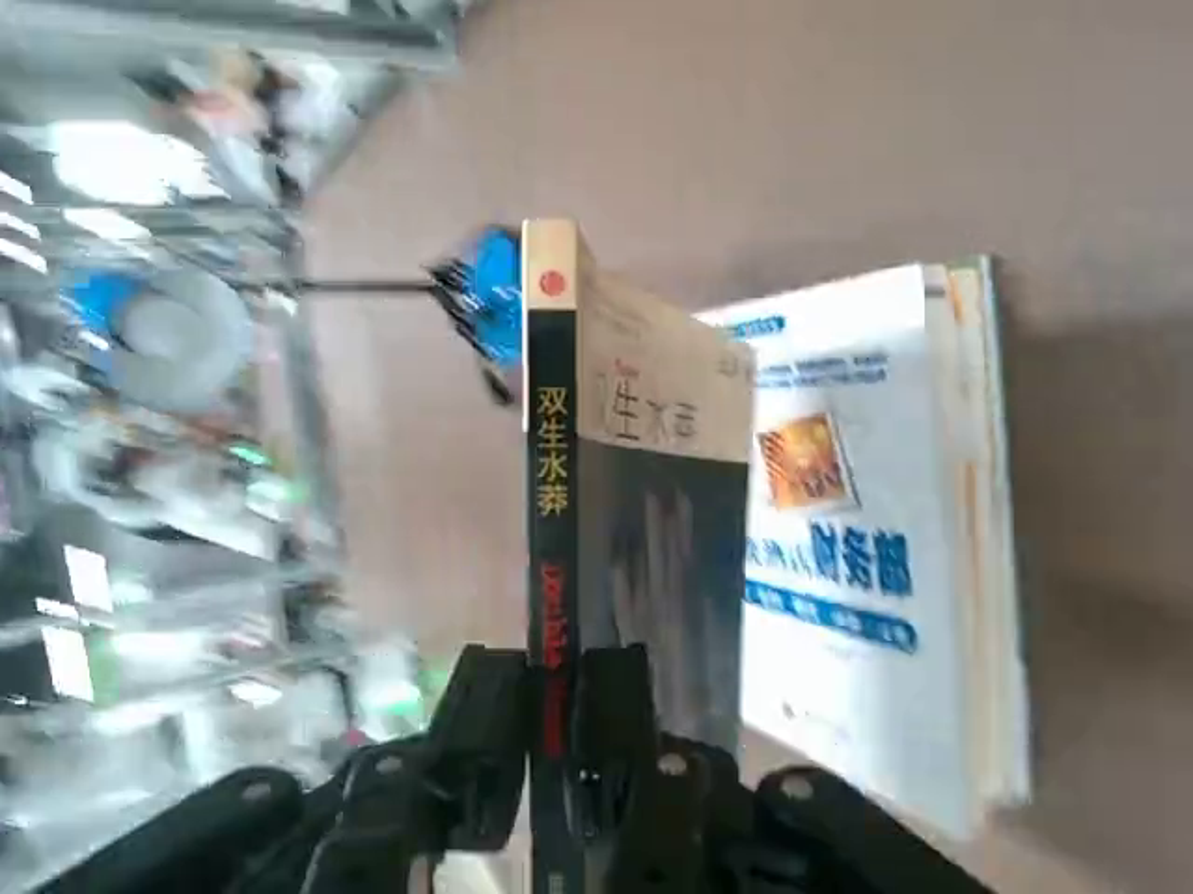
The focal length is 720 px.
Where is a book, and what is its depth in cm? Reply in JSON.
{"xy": [880, 615], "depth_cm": 32.0}
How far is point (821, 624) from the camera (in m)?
0.353
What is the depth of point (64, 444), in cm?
282.6
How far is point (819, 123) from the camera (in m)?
0.364
